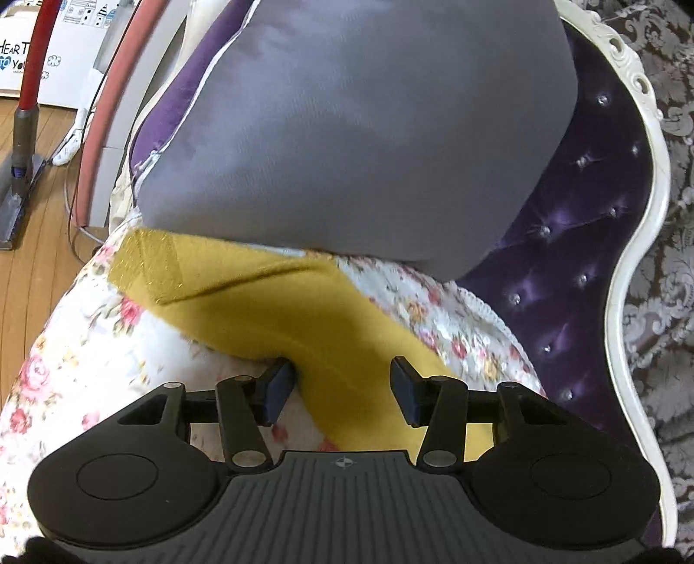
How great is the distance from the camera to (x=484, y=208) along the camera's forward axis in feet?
0.889

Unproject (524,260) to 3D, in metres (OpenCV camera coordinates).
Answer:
(0.278, -0.046, 0.438)

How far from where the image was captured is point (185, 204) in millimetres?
147

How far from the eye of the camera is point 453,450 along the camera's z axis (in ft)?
0.205

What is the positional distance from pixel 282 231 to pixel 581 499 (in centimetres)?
18.2

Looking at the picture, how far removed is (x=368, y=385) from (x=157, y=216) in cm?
14.3

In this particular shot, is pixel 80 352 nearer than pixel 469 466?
No

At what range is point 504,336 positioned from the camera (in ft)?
1.326

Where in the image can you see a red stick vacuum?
(31,73)

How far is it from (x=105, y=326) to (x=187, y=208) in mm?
77

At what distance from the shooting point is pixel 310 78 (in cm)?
13.1

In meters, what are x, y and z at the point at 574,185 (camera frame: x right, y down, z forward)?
(0.346, -0.157, 0.371)

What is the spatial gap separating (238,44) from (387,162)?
0.107 meters

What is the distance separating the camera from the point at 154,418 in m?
0.081

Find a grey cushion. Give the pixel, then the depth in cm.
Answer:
(369,129), 15.7 cm

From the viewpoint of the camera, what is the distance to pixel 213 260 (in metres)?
0.149

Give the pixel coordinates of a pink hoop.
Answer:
(108, 103)

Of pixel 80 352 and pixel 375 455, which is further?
pixel 80 352

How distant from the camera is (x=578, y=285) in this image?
0.411 metres
